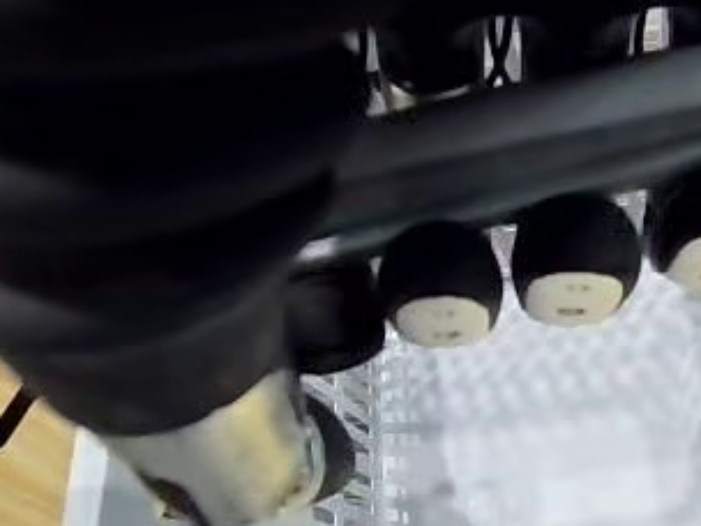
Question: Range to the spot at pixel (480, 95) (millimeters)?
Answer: approx. 82 millimeters

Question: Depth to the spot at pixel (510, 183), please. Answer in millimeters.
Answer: approx. 83 millimeters

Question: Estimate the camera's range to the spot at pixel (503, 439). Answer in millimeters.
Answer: approx. 362 millimeters

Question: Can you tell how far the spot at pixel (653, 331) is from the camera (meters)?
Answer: approx. 0.36 meters

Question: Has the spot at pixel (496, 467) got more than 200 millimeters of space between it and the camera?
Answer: yes

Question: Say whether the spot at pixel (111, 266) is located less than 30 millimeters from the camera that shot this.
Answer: no

